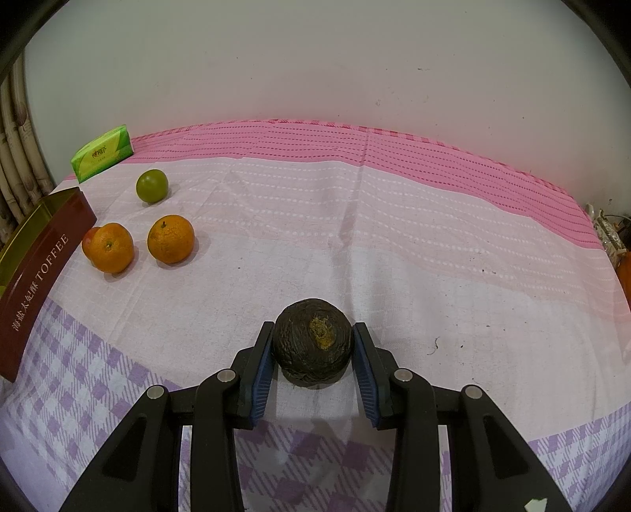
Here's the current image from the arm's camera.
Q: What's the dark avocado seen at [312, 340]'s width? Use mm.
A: 34
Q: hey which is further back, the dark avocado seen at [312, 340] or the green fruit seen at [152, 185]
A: green fruit
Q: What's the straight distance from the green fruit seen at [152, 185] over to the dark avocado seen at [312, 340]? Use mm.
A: 218
